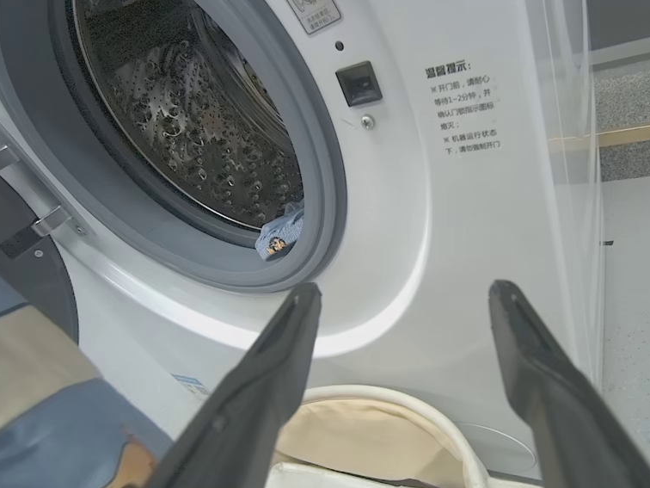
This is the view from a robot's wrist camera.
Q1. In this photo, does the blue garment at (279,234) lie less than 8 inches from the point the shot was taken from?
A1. nope

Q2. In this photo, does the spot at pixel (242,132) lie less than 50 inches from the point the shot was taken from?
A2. yep

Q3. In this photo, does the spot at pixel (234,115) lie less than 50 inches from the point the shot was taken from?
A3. yep

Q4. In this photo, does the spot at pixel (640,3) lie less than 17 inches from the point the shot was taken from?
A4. nope

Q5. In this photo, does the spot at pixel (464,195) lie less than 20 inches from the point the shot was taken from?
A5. yep

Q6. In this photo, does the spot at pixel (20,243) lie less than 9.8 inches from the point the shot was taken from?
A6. nope

